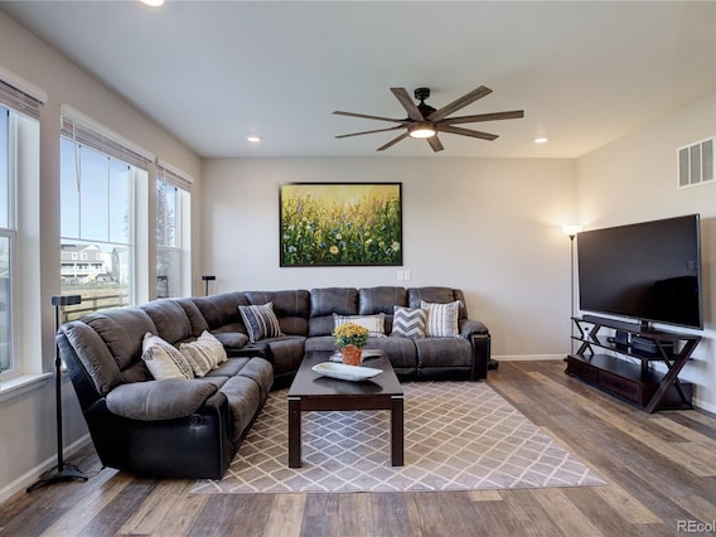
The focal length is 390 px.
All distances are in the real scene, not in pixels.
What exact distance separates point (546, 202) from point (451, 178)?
54.2 inches

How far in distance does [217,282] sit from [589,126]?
491 centimetres

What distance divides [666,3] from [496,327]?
3.96 m

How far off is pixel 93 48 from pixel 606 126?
188 inches

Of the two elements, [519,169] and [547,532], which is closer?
[547,532]

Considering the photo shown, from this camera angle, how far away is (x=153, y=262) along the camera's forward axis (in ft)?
13.1

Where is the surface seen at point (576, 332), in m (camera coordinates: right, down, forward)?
(3.02, 0.88, 5.39)

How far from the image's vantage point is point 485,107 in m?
3.69

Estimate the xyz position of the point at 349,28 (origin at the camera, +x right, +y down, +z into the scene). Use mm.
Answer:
(-52, -1506, 2435)

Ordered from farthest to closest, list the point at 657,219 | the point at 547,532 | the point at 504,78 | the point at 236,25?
1. the point at 657,219
2. the point at 504,78
3. the point at 236,25
4. the point at 547,532

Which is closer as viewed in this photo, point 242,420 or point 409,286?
point 242,420

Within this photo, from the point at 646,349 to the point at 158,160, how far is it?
527 centimetres

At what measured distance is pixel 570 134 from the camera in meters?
4.45

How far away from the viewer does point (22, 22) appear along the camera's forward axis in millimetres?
2357

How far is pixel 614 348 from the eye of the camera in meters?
4.05

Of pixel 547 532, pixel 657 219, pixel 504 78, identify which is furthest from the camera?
pixel 657 219

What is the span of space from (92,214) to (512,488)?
367cm

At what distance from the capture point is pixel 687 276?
11.0 feet

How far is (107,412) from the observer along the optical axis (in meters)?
2.33

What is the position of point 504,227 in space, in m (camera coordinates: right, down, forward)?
(2.05, -0.58, 5.46)

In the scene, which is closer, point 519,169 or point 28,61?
point 28,61

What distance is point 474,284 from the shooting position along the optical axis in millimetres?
5433

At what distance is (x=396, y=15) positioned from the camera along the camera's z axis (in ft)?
7.60
